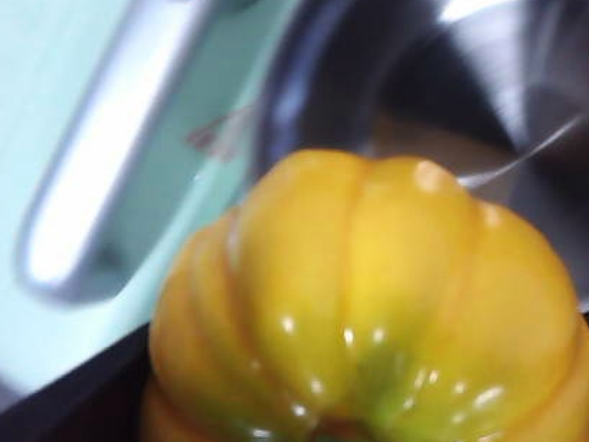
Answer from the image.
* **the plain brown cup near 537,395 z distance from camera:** No plain brown cup in this image.
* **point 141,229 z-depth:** 22.3 centimetres.
